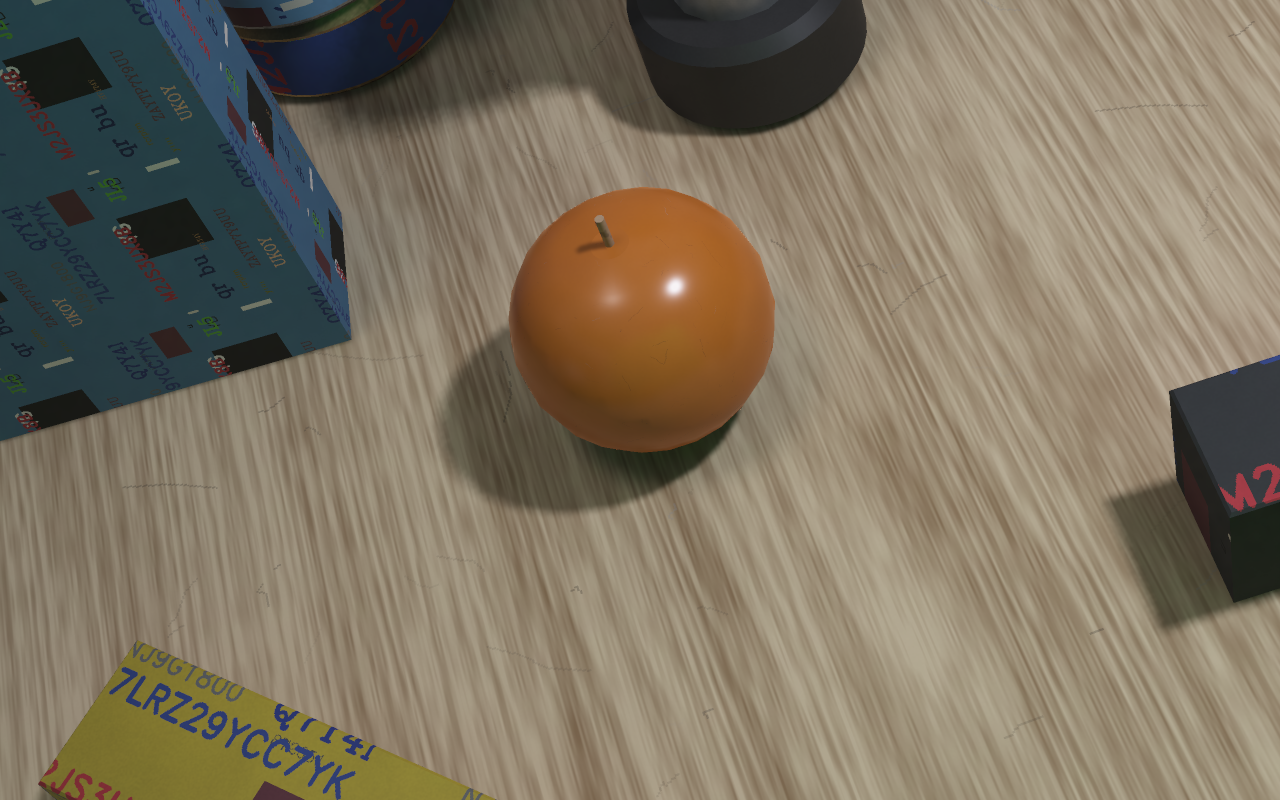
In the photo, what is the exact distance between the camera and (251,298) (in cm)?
59.6

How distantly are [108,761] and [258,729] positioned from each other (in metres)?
0.040

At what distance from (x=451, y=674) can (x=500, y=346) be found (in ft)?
0.352

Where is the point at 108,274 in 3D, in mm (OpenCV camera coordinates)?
(-151, -36, 579)

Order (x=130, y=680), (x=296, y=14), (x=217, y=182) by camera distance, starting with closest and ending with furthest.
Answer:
(x=130, y=680) → (x=217, y=182) → (x=296, y=14)

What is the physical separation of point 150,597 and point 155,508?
0.031m

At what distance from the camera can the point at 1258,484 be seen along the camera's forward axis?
0.466 metres

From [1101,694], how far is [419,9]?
1.063ft

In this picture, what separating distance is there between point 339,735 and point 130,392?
0.174 m

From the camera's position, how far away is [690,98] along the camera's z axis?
61.8 cm

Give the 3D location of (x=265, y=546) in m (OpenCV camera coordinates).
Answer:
(-0.107, 0.042, 0.582)

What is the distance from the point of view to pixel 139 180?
0.552m

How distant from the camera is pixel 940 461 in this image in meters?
0.541

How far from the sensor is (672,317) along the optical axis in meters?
0.516

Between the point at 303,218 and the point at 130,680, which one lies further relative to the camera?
the point at 303,218

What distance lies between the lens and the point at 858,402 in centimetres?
55.8

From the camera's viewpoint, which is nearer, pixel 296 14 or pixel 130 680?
pixel 130 680

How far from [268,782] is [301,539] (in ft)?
0.341

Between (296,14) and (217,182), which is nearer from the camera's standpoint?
(217,182)

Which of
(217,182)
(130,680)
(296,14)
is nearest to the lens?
(130,680)

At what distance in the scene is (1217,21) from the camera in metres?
0.602

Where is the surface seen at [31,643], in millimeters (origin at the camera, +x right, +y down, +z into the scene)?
(-174, 70, 584)

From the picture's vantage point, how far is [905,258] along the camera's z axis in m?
0.582
